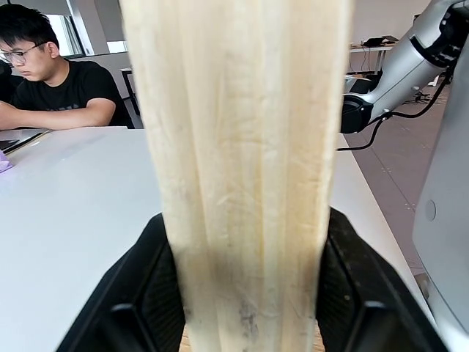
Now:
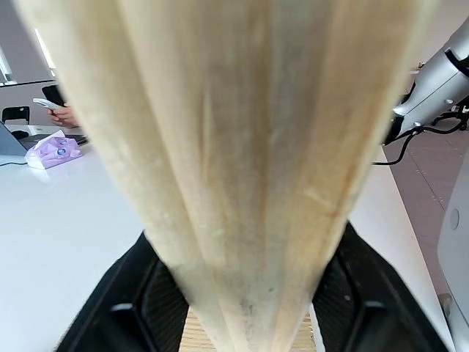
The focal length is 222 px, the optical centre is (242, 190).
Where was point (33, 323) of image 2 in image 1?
out of view
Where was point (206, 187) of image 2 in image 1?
moved
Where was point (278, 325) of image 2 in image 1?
out of view
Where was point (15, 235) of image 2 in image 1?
out of view
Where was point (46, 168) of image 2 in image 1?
out of view
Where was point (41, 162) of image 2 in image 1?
out of view
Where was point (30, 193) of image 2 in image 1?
out of view
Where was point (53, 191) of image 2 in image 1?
out of view
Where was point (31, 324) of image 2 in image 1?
out of view
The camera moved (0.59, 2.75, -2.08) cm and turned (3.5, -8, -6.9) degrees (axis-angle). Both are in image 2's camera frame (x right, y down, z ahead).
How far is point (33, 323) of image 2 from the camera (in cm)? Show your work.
In image 1: out of view, so can't triangulate
Depth ≈ 22.5 cm
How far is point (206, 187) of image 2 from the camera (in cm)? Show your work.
In image 1: it moved, so can't triangulate
Depth ≈ 5.2 cm
